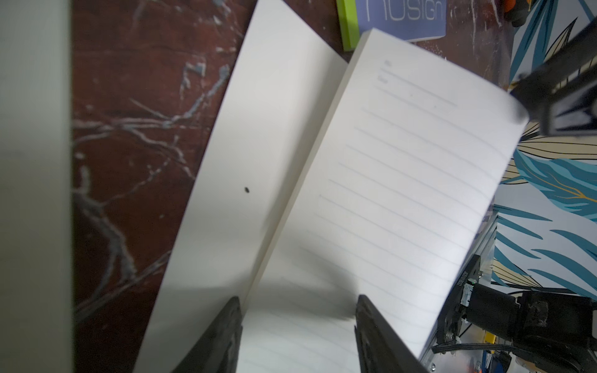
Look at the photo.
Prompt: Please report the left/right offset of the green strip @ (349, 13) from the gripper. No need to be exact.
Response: right: 3 centimeters

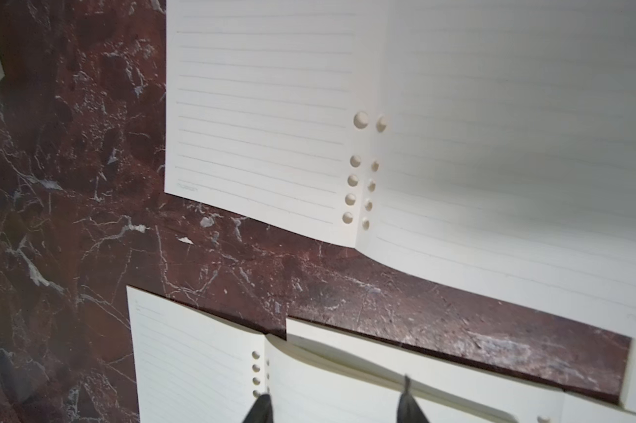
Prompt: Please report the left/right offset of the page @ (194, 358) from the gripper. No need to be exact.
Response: left: 11 centimeters

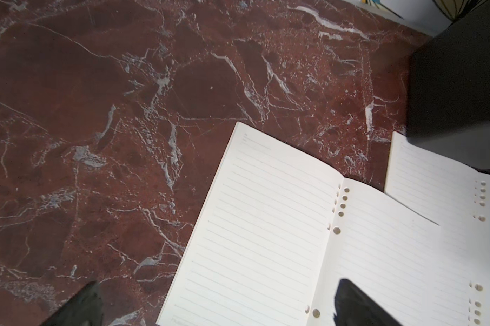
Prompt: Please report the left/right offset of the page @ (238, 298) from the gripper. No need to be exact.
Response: right: 2 centimeters

